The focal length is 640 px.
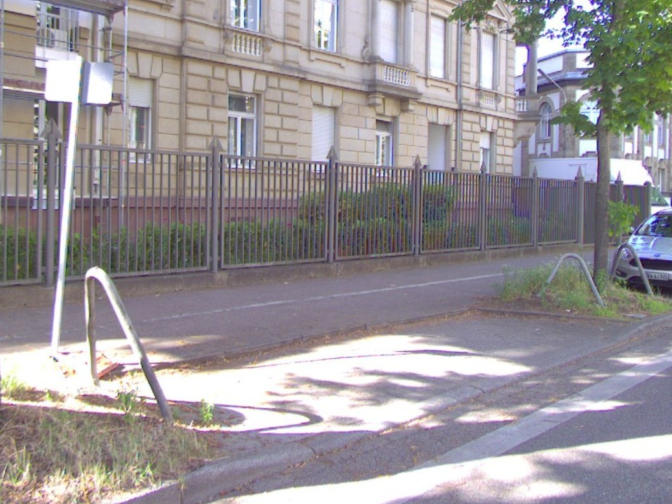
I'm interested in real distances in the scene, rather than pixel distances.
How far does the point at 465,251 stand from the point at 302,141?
660cm

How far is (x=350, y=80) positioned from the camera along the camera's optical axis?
1991 centimetres

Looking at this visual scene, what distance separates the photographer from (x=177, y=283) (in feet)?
29.8

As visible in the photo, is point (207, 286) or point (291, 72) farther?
point (291, 72)

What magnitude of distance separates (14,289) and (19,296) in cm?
9

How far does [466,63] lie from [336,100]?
728 centimetres

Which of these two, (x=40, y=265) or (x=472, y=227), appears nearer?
(x=40, y=265)

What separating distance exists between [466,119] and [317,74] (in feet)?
26.4

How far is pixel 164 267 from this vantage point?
9.09 meters

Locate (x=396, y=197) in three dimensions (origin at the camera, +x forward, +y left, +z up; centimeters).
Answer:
(1483, -138, 121)

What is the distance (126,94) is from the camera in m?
14.6

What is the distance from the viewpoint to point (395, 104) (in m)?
21.9

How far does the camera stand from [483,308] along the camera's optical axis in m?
9.14

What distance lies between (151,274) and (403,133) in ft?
46.1

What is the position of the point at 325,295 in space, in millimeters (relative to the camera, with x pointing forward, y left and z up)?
(9067, 159, -576)

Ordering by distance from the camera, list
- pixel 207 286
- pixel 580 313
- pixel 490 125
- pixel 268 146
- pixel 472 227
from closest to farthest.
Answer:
pixel 580 313, pixel 207 286, pixel 472 227, pixel 268 146, pixel 490 125

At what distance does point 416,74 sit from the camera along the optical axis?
2196 cm

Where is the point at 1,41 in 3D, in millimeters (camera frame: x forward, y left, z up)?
(11377, 6276, 3776)

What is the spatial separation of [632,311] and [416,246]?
4948 mm

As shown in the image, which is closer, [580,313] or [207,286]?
[580,313]

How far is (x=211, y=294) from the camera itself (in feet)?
28.8

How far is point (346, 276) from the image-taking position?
11.1 m

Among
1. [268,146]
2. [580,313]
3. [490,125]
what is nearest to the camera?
[580,313]
